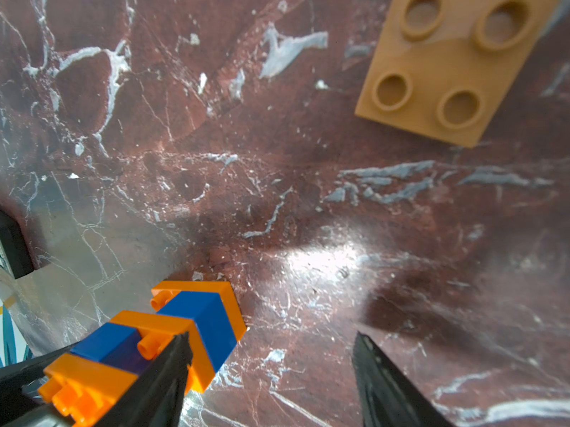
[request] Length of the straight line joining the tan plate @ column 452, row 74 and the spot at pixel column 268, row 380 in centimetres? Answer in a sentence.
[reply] Going straight from the tan plate @ column 452, row 74 to the spot at pixel column 268, row 380 covers 16.6 cm.
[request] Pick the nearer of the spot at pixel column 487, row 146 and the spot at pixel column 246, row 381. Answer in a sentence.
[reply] The nearer to the camera, of the spot at pixel column 487, row 146 and the spot at pixel column 246, row 381, is the spot at pixel column 487, row 146.
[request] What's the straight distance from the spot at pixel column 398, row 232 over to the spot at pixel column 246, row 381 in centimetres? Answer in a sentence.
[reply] In the real scene, the spot at pixel column 398, row 232 and the spot at pixel column 246, row 381 are separated by 14.1 cm, point to point.
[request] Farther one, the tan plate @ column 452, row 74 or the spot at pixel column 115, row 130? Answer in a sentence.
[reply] Seen from the camera, of the tan plate @ column 452, row 74 and the spot at pixel column 115, row 130 the further one is the spot at pixel column 115, row 130.
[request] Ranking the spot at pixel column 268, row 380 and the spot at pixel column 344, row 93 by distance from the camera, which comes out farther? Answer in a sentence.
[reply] Seen from the camera, of the spot at pixel column 268, row 380 and the spot at pixel column 344, row 93 the further one is the spot at pixel column 268, row 380.
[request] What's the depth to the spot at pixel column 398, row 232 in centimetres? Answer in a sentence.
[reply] From the viewpoint of this photo, the spot at pixel column 398, row 232 is 8.9 cm away.
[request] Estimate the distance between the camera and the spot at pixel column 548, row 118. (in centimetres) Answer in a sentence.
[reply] The camera sees the spot at pixel column 548, row 118 at a depth of 6.5 cm.
